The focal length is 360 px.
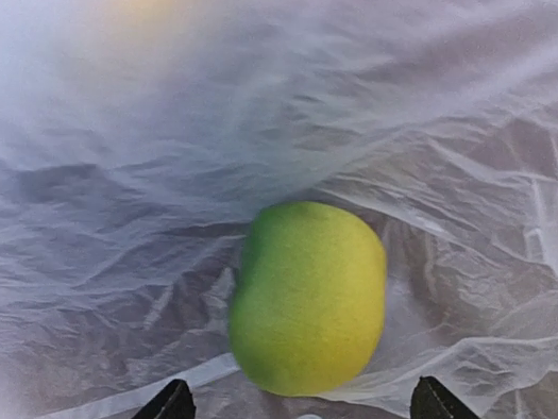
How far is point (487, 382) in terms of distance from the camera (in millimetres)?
149

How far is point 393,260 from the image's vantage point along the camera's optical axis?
198mm

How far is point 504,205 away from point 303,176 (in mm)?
123

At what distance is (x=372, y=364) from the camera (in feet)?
0.585

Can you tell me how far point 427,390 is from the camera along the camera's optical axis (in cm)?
8.0

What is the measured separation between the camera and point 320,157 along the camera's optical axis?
21.5 cm

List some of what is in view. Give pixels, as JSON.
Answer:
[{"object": "yellow-green fruit", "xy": [307, 296]}, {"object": "film", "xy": [429, 168]}]

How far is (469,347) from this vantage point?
0.161 m

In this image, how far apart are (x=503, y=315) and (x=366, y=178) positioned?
117 millimetres

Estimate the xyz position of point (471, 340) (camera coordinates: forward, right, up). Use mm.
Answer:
(162, 100, -69)

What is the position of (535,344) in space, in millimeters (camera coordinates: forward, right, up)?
(146, 133, -71)

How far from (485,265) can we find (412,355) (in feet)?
0.209

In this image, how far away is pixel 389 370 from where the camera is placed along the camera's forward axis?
0.568ft

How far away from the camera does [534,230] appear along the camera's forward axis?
171 millimetres
